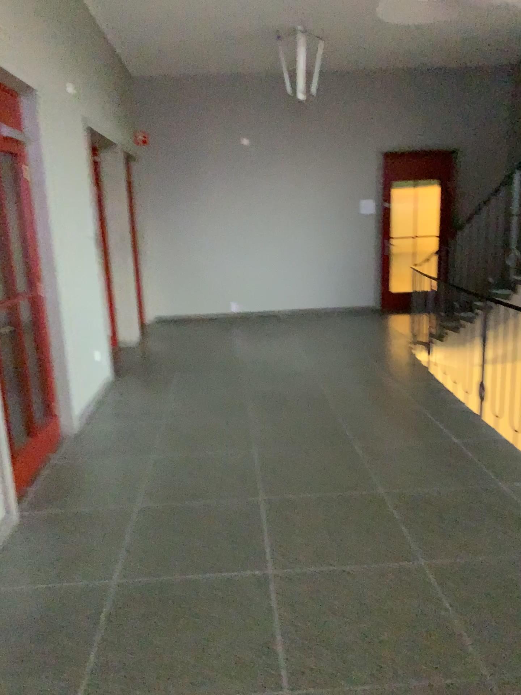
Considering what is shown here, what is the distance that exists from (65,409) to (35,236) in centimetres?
124

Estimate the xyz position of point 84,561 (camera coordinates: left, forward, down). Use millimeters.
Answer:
(813, 2670, 1030)

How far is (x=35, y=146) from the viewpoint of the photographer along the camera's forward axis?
12.3 feet

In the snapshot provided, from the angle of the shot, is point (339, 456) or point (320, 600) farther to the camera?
point (339, 456)

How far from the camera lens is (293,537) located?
2.84m

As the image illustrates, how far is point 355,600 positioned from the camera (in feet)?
7.74

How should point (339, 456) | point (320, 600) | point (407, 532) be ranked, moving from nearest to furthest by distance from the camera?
point (320, 600) < point (407, 532) < point (339, 456)

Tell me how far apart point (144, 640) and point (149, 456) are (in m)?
1.75

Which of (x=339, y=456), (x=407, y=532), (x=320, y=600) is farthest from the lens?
(x=339, y=456)

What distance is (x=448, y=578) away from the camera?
8.15 ft

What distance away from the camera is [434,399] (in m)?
4.78

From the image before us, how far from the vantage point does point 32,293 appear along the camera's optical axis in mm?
3668

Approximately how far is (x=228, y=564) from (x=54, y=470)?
1577 millimetres

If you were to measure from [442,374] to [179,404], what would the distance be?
2.27m

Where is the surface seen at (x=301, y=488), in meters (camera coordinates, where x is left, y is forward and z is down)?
(-0.24, 3.34, 0.86)

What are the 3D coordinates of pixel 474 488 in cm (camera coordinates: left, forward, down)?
(-122, 327, 85)

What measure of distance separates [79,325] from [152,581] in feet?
8.58

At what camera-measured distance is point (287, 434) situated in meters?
4.16

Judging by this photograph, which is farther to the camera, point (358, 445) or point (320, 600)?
point (358, 445)

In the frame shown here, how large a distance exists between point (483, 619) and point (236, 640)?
3.13 feet

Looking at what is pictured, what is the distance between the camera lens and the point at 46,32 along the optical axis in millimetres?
3986

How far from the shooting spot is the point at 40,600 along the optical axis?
2406mm
